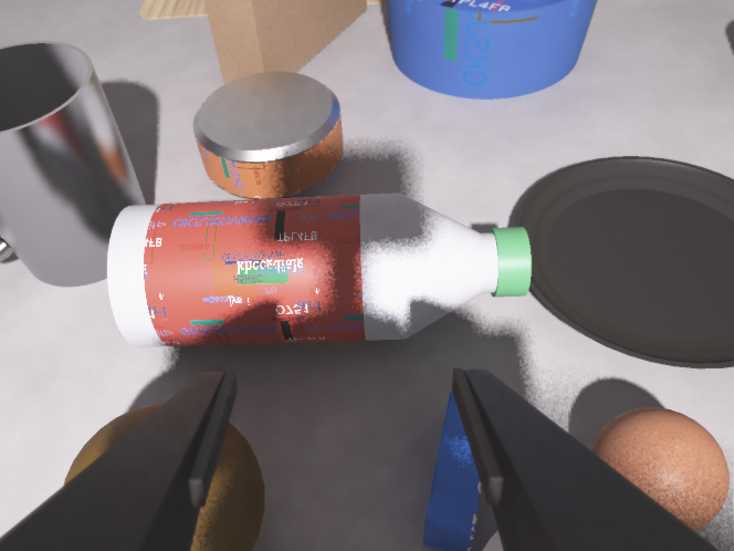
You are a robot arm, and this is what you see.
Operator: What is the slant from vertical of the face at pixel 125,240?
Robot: 76°
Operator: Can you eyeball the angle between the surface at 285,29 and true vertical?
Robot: 0°
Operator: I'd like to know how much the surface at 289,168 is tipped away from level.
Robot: 90°
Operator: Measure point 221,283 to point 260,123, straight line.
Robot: 5 inches
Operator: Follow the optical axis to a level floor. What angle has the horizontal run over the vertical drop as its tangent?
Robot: 41°
